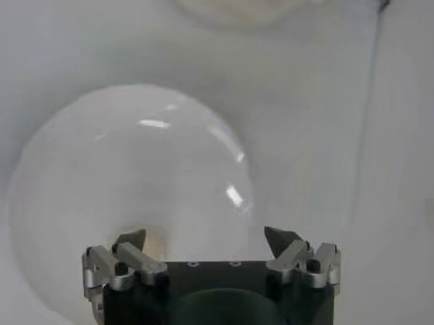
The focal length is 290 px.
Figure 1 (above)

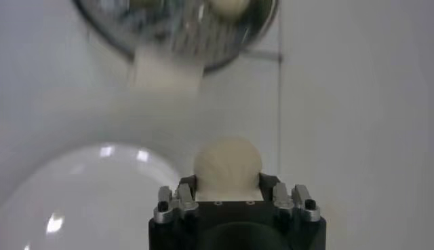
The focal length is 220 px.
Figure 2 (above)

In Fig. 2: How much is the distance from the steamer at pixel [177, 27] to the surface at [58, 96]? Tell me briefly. 24.3 centimeters
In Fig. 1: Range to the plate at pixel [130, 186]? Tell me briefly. I'd estimate 37.2 centimeters.
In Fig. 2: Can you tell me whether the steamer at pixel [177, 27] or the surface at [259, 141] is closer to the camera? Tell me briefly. It's the steamer at pixel [177, 27].
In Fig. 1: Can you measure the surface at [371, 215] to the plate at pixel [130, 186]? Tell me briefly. Close to 43.9 centimeters.
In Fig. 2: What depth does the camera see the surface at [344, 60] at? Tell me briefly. I'd estimate 46.9 centimeters.
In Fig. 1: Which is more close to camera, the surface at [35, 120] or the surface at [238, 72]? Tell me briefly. Closer: the surface at [35, 120]
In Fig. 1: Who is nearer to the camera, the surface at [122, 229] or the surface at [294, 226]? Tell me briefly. The nearer one is the surface at [122, 229].
